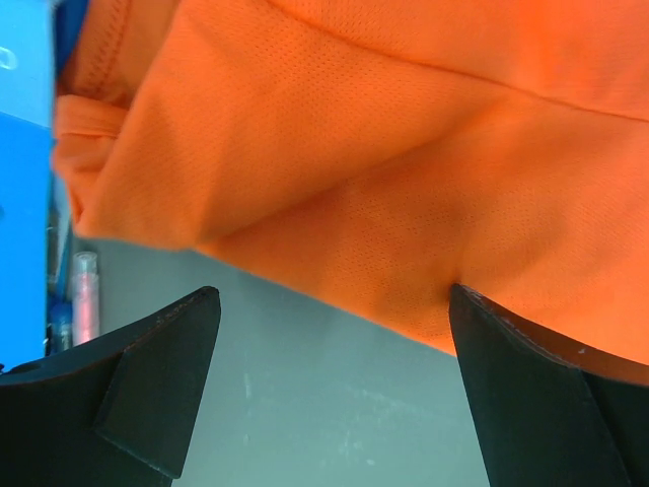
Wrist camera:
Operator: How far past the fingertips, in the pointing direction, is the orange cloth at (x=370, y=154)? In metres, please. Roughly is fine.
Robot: Close to 0.02 metres.
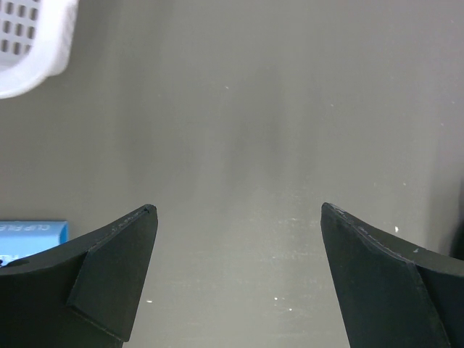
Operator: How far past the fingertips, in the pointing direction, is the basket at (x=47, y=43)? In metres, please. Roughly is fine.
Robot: Close to 0.08 metres.
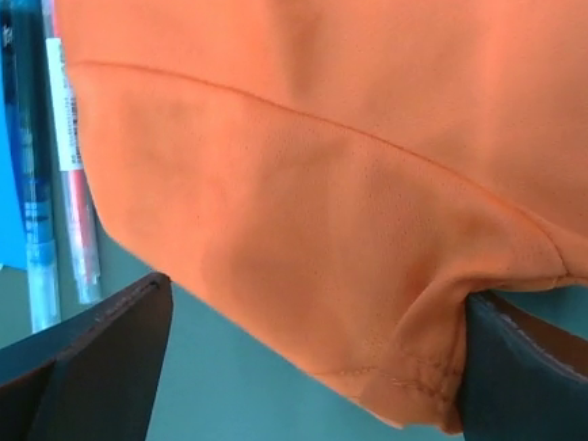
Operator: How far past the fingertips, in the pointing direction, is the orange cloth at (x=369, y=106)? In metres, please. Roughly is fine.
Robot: Close to 0.03 metres.
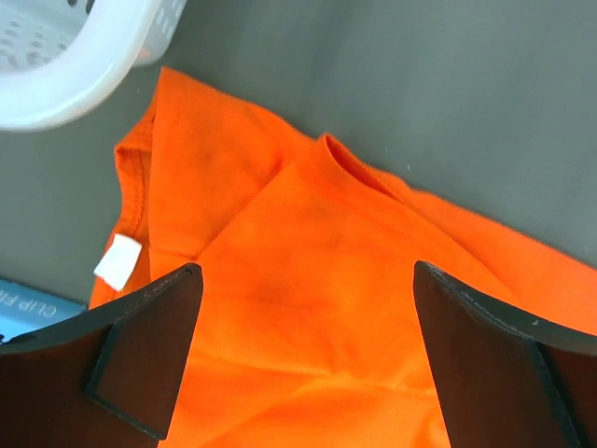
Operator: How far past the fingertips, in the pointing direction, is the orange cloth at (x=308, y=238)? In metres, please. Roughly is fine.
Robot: Close to 0.04 metres.
